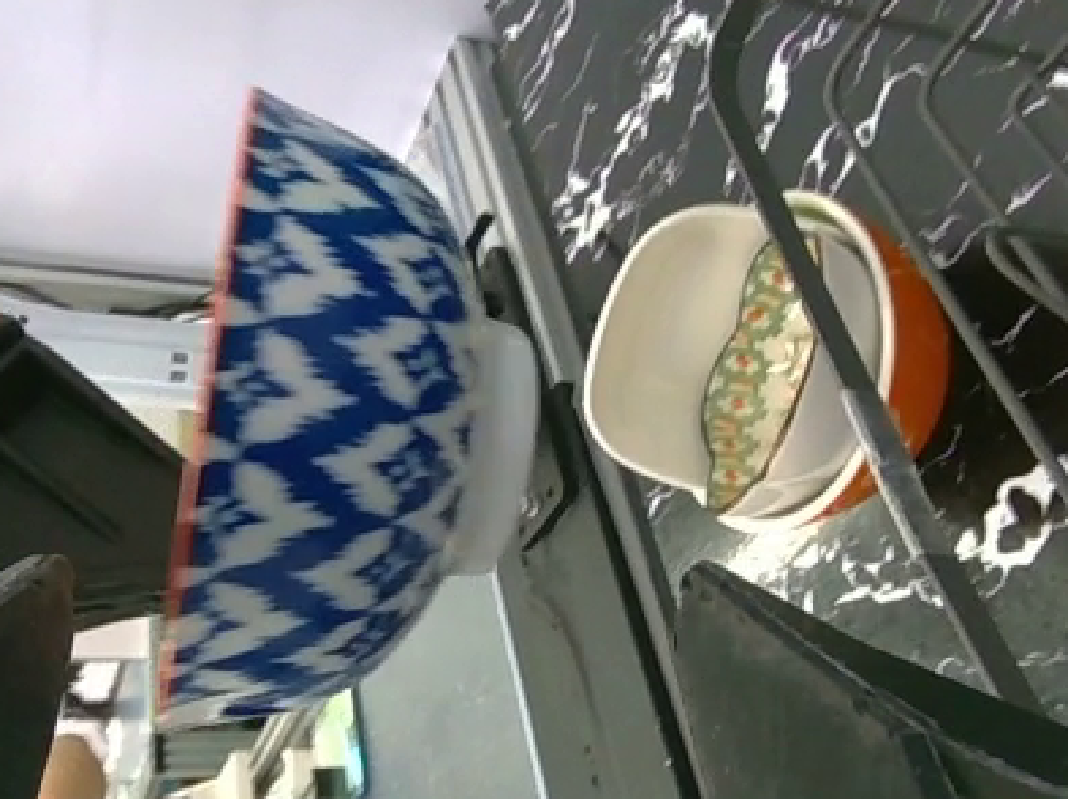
Splitting the image down the middle and listing items per half, on which half's list, right or left, does the dish rack at <1053, 80> not appear? -> left
Suppose the dish rack at <1053, 80> gets flicked horizontally so it crosses the whole picture before leaving. Does it go right or left? -> left
